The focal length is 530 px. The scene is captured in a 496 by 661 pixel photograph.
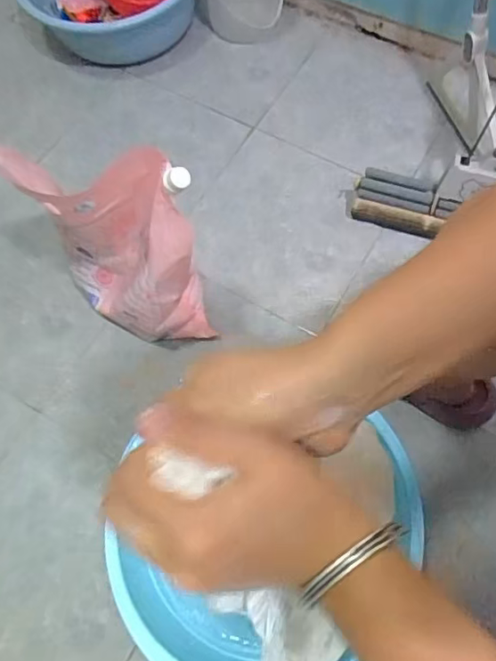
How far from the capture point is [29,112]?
1.085 metres

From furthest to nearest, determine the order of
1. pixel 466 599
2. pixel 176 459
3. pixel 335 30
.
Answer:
pixel 335 30
pixel 466 599
pixel 176 459

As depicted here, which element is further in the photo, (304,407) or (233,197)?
(233,197)

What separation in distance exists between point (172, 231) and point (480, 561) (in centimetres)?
57.4

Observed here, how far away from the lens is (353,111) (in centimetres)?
96.6

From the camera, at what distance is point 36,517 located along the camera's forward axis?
29.72 inches

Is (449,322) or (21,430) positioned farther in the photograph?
(21,430)

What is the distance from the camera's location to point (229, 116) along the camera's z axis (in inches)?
39.33

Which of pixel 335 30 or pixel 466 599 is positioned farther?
pixel 335 30

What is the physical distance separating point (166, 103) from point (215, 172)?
0.201 metres

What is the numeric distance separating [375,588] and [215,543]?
72mm

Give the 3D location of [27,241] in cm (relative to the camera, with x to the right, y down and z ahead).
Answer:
(-36.5, -15.0, 91.6)

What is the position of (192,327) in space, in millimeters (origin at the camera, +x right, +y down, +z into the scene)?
(-82, -5, 816)

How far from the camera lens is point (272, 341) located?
0.812 meters

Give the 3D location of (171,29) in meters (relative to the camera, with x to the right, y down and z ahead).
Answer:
(-0.146, -0.584, 1.021)

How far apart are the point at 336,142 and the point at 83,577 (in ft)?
2.606

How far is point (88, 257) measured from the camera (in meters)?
0.784

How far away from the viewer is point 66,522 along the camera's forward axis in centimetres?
74.6

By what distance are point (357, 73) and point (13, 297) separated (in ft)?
2.471

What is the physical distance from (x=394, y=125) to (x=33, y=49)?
784mm

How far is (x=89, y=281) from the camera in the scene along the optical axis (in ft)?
2.666

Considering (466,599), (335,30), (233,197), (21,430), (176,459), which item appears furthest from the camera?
(335,30)

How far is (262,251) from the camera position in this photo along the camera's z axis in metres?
0.868
